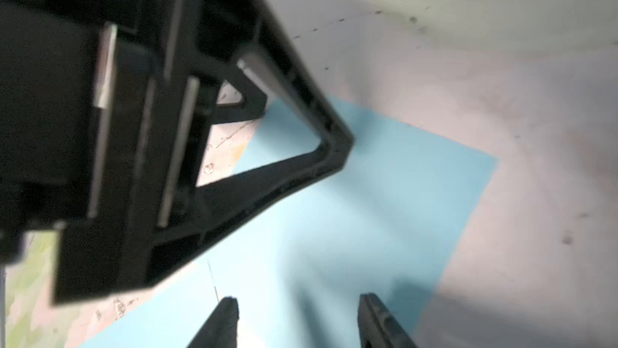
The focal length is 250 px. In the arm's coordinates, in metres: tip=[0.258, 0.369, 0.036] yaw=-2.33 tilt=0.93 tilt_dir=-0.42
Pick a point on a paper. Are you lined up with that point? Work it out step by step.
Paper: at (375, 201)
Where the gripper would land if lowered vertically: (314, 300)
Gap right in the image: about 0.031 m
Gap up in the image: about 0.039 m
Image right, in the arm's axes = (cos(yaw), sin(yaw)) = (cos(-2.33), sin(-2.33)) = (-0.688, -0.725)
Image up, in the arm's axes = (-sin(yaw), cos(yaw)) = (0.725, -0.688)
Move = gap right * image right + gap up * image up = 0.031 * (-0.688, -0.725) + 0.039 * (0.725, -0.688) = (0.007, -0.049) m
Goal = tip + move = (0.258, 0.369) + (0.007, -0.049) = (0.265, 0.320) m
Length of the move = sqrt(0.007^2 + (-0.049)^2) = 0.049 m
Lined up (within 0.02 m)? 0.049 >= 0.02, so no
